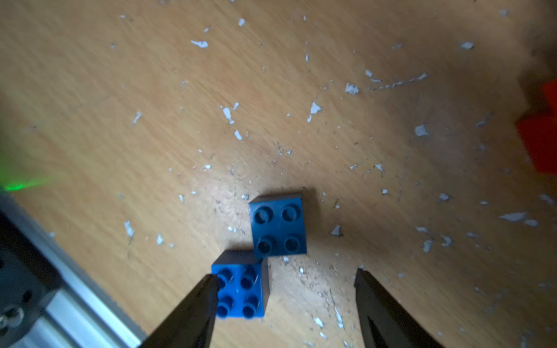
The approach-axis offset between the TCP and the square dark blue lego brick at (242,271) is 0.7 in.
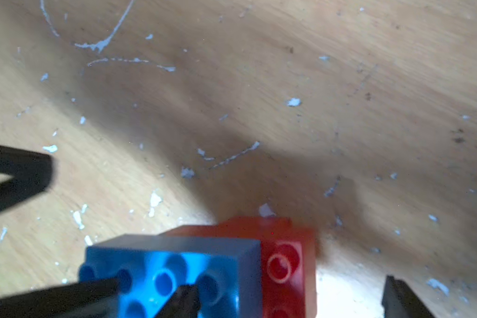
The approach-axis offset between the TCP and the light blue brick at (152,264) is 0.4 in.
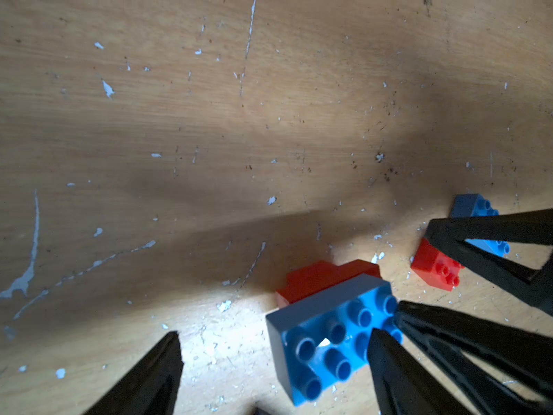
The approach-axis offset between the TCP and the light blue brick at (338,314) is 0.7 in.
